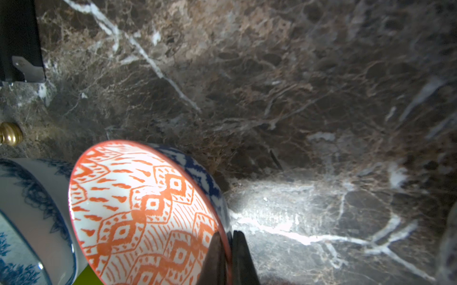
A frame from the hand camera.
distance from fingertips to the orange-white patterned bowl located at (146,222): 8.3 centimeters
